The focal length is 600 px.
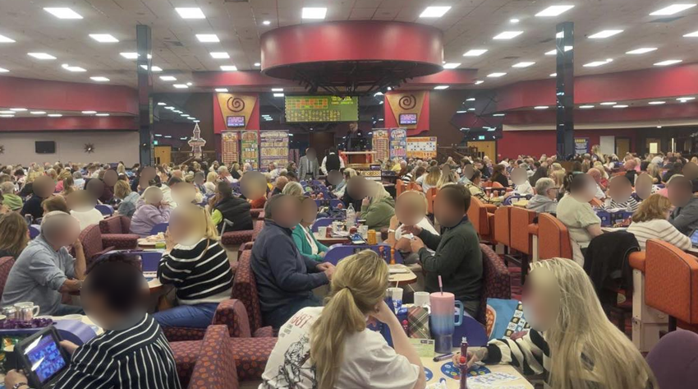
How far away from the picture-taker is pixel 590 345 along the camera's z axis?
67.3 inches

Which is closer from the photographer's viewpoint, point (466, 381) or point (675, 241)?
point (466, 381)

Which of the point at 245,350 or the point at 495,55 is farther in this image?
the point at 495,55

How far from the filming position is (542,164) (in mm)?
13766

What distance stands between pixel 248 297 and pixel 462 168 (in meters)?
11.9

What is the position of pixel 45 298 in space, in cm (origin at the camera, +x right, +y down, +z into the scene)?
(-183, 62, 362)

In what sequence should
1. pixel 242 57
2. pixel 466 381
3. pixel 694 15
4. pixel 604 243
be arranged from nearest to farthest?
pixel 466 381, pixel 604 243, pixel 694 15, pixel 242 57

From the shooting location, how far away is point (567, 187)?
618cm

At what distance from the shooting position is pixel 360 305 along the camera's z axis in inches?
73.9

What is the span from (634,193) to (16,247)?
7728 millimetres

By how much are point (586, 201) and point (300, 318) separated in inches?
170

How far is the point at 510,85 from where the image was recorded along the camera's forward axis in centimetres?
2238

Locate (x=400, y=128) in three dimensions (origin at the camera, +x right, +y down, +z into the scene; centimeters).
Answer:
(165, -212, 1939)

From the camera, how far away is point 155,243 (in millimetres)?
5520

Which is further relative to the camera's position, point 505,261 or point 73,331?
point 505,261

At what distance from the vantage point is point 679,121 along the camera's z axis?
2197cm

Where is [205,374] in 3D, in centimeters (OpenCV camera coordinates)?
(-47, 58, 195)

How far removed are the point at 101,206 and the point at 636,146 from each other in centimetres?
2357

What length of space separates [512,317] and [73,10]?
10.1m

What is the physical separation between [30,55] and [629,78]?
1711 cm

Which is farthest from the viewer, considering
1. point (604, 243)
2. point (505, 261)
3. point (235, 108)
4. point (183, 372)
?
point (235, 108)

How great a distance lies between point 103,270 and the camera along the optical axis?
183 cm

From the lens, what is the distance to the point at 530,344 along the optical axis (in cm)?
232
